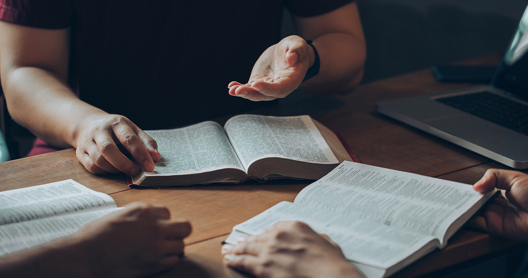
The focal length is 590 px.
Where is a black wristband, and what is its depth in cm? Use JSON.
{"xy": [315, 65], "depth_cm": 90.1}
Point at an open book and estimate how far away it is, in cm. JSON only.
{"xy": [244, 151], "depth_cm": 76.1}
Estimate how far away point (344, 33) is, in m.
1.042
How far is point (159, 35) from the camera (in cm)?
99.1
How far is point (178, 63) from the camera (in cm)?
101.6
